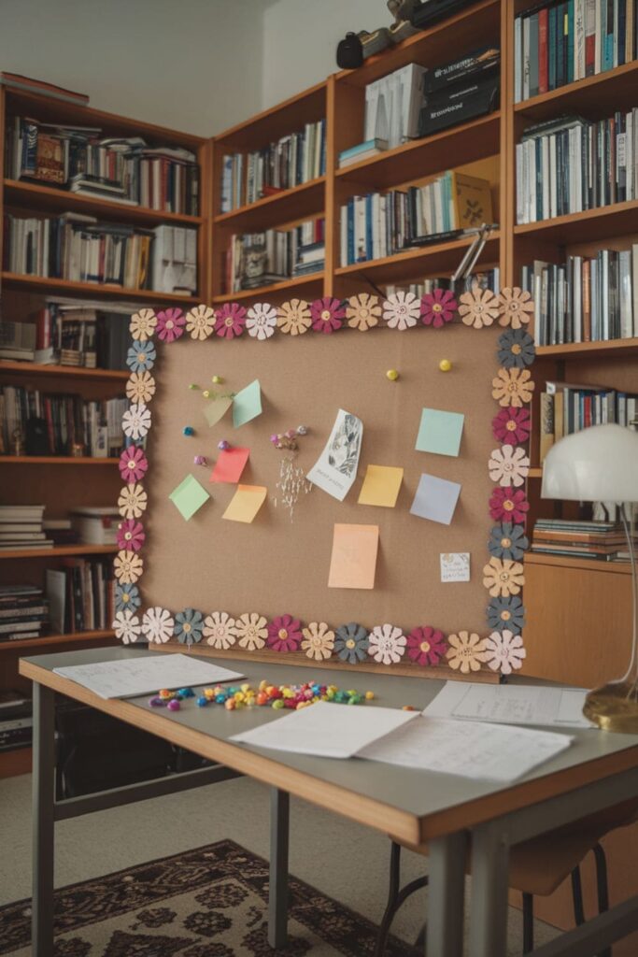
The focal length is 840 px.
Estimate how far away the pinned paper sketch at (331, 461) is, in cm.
159.2
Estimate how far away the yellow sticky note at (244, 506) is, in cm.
167.6
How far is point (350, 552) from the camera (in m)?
1.572
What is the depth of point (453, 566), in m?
1.499
